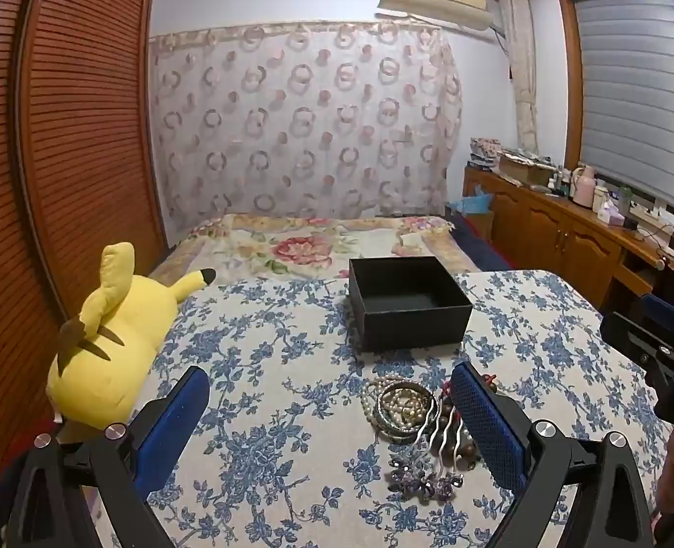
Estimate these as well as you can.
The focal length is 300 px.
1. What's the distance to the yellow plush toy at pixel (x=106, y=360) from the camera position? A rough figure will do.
41 centimeters
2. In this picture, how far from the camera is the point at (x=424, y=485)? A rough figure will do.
18 centimeters
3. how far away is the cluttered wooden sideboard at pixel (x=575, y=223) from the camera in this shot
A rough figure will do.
117 centimeters
